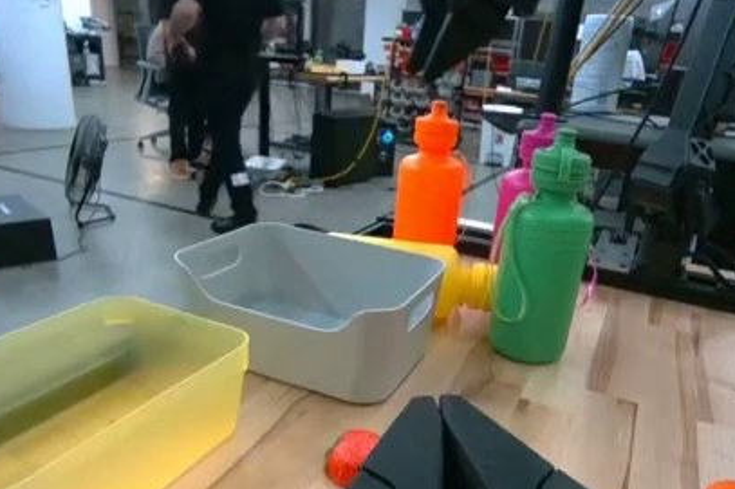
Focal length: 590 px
> Which way should the camera pan to push the green plastic squeeze bottle seen at (548, 239) out of the frame as quickly as possible: right or left?
Left
> If the camera pans right, does the green plastic squeeze bottle seen at (548, 239) leave the frame earlier or later than whatever is at the centre right now?
Later
